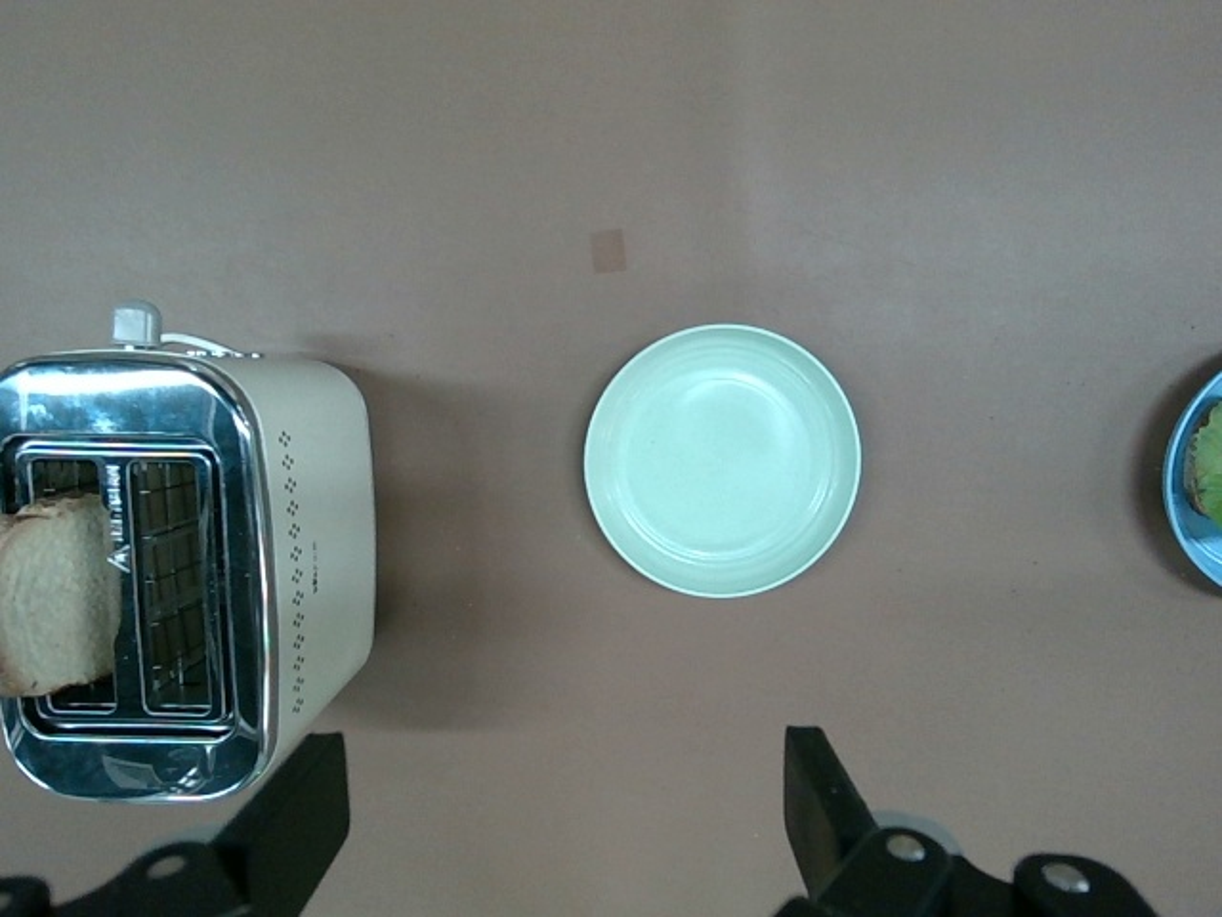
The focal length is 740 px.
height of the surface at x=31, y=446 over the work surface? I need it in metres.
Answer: 0.181 metres.
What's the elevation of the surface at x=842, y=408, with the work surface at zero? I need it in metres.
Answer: 0.019 metres.
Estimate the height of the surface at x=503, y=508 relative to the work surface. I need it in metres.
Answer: 0.000 metres.
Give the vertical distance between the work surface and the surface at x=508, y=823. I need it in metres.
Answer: 0.000 metres.
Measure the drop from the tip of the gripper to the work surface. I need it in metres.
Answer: 0.400 metres.
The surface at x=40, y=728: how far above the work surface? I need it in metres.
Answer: 0.181 metres.
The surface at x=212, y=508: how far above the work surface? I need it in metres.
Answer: 0.180 metres.
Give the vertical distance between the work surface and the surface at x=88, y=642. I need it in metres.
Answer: 0.180 metres.
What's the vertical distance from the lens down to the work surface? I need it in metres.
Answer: 0.555 metres.
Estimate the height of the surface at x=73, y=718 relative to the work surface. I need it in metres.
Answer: 0.181 metres.
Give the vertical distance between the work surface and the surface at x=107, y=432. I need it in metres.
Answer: 0.183 metres.
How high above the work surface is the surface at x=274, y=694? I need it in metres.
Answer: 0.172 metres.
